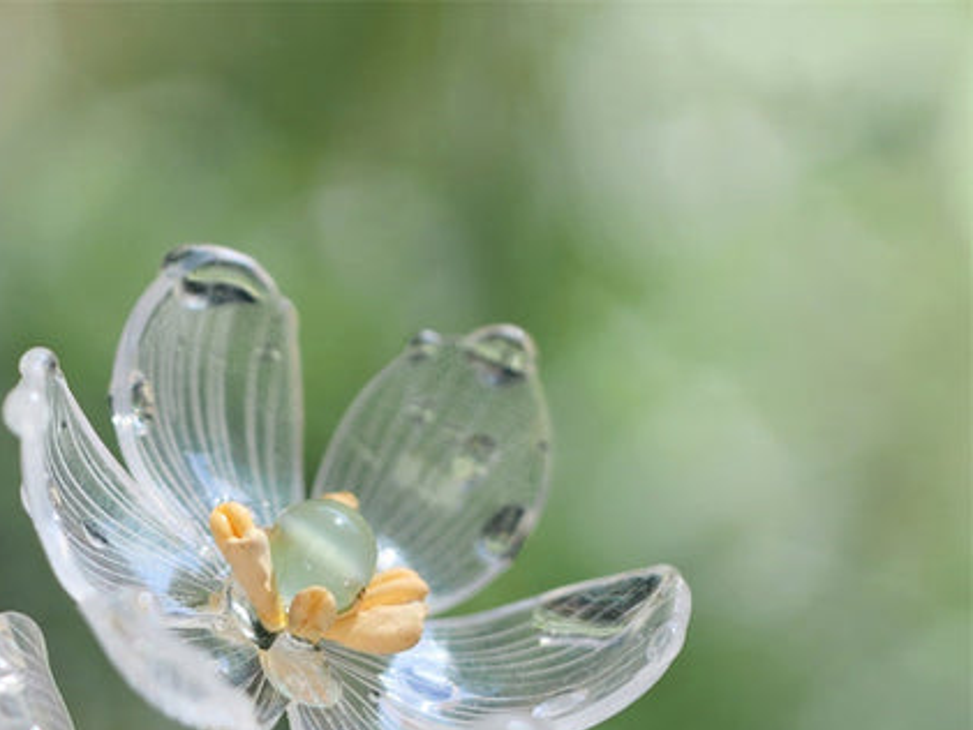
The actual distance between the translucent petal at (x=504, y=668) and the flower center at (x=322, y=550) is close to 13mm.
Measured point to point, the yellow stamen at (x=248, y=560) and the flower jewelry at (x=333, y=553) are 5mm apart.
